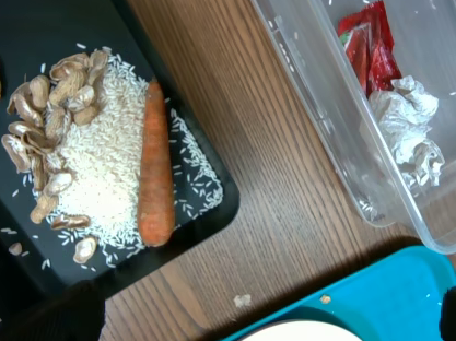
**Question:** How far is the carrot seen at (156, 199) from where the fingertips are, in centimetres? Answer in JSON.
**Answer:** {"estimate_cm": 19.1}

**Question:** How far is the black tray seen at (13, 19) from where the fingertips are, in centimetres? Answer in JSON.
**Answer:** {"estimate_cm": 28.5}

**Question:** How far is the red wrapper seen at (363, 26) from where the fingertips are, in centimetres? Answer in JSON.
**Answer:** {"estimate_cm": 26.0}

